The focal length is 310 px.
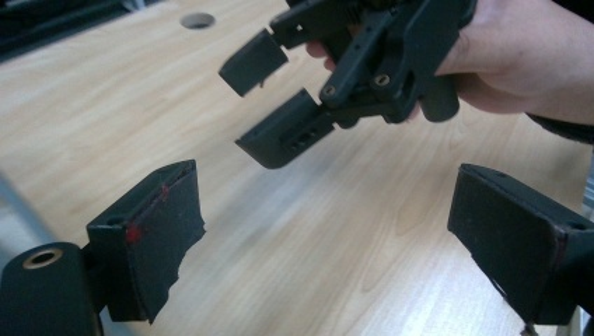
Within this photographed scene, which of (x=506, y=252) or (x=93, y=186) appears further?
(x=93, y=186)

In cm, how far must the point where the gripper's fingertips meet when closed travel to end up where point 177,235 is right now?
5.3

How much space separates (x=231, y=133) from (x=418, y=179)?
7.58 inches

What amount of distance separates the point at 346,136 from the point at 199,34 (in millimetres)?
267

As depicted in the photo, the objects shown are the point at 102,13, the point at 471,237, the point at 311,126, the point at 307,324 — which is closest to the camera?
the point at 471,237

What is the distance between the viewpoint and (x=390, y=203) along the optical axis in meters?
0.277

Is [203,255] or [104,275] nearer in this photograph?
[104,275]

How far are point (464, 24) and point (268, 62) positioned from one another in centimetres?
11.1

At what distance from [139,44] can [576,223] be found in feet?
1.543

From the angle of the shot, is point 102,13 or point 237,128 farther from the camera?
point 102,13

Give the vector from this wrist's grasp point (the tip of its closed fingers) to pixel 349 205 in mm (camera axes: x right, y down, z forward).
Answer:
(37, 26, 160)

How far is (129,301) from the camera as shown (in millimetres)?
66

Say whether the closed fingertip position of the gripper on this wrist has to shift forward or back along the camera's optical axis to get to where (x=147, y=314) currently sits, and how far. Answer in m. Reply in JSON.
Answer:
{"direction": "back", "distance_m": 0.045}

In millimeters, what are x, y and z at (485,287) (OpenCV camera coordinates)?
(147, 93, 236)

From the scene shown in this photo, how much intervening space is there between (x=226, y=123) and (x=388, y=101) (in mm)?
233

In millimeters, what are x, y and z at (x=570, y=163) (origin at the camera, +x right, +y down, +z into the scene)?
(292, -6, 321)

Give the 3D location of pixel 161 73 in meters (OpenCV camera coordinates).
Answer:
(-0.165, -0.116, 0.370)

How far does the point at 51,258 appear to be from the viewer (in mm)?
61

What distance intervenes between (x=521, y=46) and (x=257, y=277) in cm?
22.0

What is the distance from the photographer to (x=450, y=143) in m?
0.328

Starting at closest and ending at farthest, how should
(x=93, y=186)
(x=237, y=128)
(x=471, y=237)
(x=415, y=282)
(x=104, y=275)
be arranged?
(x=104, y=275)
(x=471, y=237)
(x=415, y=282)
(x=93, y=186)
(x=237, y=128)

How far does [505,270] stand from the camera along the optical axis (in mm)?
75

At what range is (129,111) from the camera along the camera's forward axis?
12.88 inches

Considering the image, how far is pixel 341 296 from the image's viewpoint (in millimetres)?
225

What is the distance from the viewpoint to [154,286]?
2.81 inches

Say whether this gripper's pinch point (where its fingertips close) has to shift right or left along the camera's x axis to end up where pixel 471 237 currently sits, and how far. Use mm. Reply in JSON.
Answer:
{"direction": "right", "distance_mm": 41}

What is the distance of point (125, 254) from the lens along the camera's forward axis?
6.3 cm
